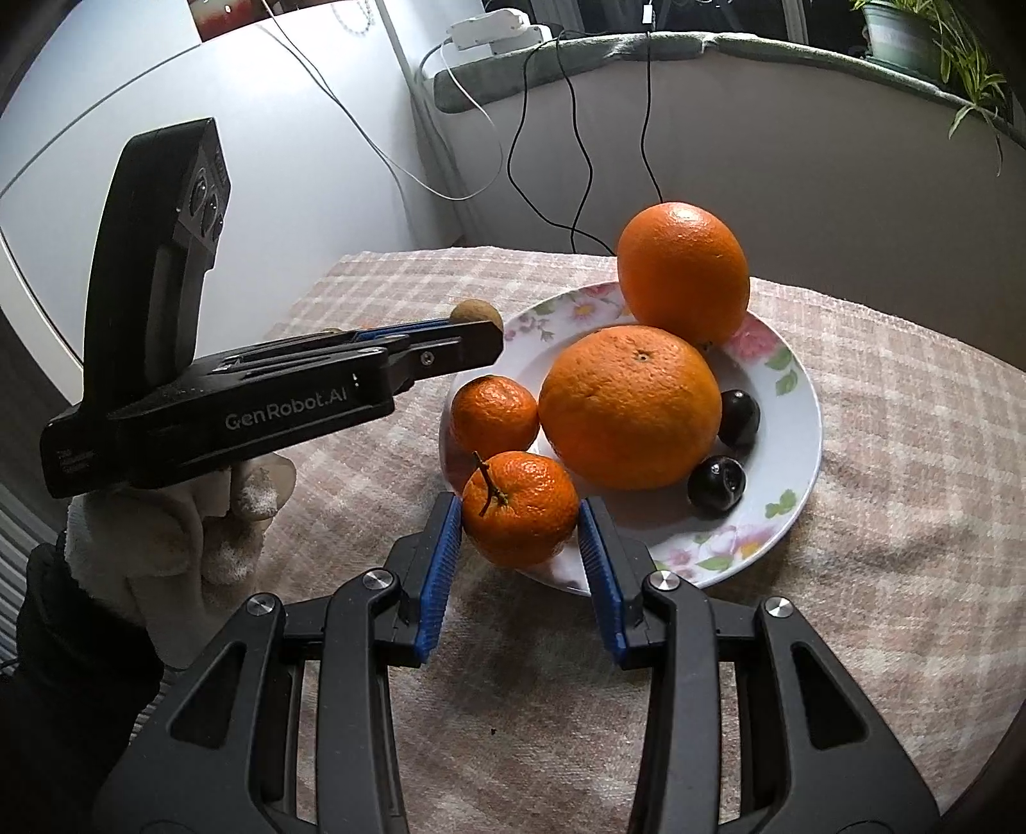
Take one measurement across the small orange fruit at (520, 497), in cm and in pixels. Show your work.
True size ≈ 3.7 cm
Opposite edges: (520, 452), (520, 568)
Apparent size = 568 - 452 = 116 px
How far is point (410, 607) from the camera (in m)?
0.07
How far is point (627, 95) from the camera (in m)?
0.38
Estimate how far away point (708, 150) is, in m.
0.39
